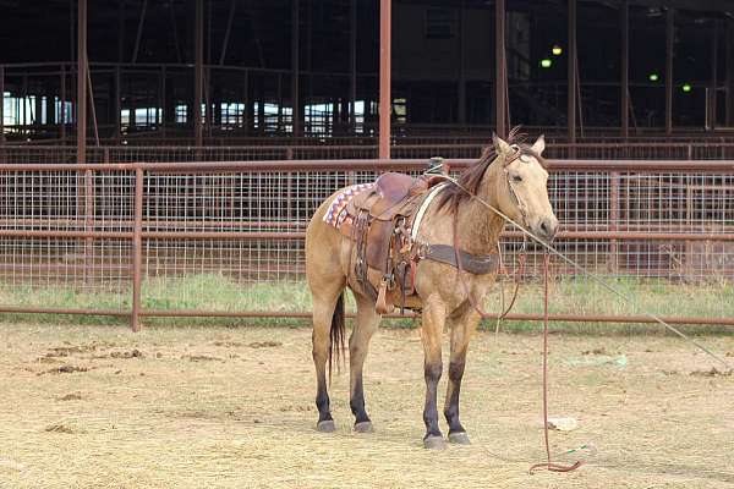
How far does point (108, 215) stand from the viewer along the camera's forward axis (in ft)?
41.9

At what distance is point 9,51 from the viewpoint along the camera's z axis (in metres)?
35.4

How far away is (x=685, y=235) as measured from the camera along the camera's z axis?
10.7 meters

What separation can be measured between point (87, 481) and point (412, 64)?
28.3m

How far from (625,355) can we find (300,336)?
295 centimetres

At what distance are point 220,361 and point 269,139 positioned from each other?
13.5 m

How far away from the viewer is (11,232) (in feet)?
38.4

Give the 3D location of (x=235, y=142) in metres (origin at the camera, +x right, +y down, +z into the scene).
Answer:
(-2.65, -2.06, 25.05)

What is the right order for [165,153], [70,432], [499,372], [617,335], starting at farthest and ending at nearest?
[165,153] → [617,335] → [499,372] → [70,432]

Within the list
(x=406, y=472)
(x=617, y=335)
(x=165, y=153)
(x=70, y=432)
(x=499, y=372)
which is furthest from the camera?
(x=165, y=153)

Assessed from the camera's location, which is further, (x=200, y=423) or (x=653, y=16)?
(x=653, y=16)

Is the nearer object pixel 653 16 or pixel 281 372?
pixel 281 372

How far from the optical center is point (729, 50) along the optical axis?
3008cm

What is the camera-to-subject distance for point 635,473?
19.4 feet

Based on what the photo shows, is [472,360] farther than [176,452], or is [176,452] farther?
[472,360]

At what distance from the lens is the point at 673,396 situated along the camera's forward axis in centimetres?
847

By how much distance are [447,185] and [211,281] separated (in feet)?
18.1

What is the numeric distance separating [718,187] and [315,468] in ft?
22.7

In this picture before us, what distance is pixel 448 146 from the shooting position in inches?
646

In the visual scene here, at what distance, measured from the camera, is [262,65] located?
30531 mm

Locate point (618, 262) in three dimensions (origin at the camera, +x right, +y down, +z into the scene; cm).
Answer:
(235, 17, 1164)

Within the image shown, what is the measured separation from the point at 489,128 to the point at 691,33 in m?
13.0

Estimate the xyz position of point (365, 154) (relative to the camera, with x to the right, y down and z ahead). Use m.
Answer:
(-0.04, -1.74, 24.05)
